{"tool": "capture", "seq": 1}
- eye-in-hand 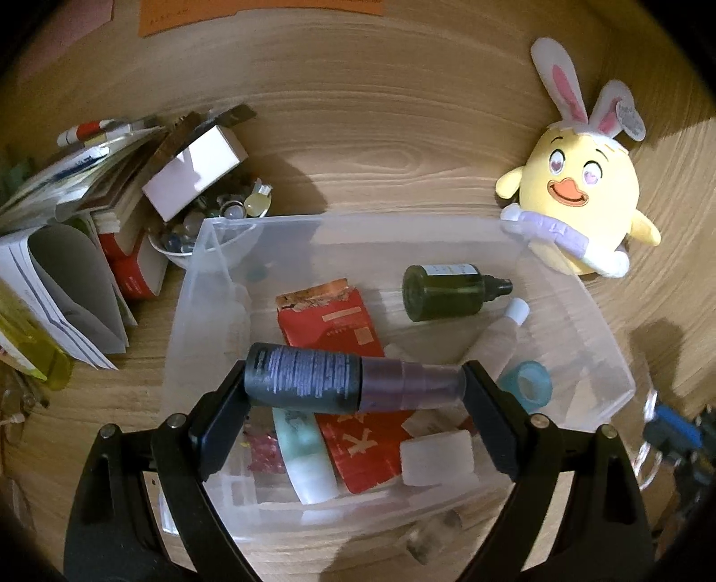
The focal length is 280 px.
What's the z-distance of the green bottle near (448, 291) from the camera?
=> I'd say 0.181 m.
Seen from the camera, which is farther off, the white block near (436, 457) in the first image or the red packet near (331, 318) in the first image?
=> It would be the red packet.
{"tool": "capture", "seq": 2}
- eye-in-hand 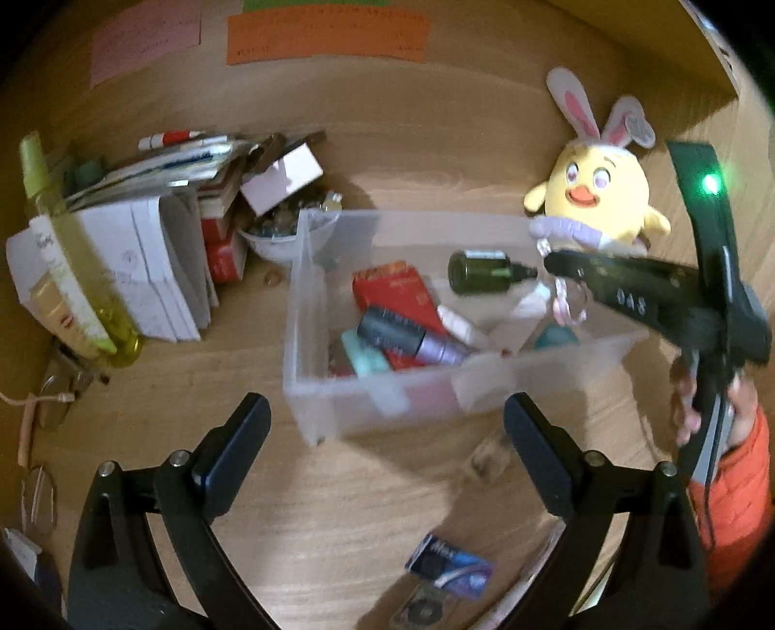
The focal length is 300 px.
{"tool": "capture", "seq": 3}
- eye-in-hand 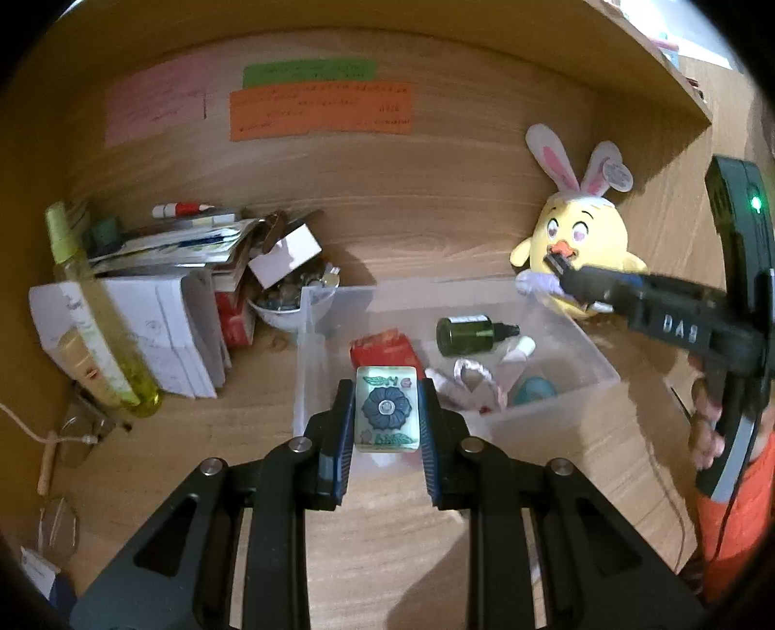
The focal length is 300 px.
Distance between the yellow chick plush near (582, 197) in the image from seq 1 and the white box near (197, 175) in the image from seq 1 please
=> Around 0.334 m, point to point.
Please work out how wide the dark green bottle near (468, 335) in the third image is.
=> My estimate is 0.041 m.
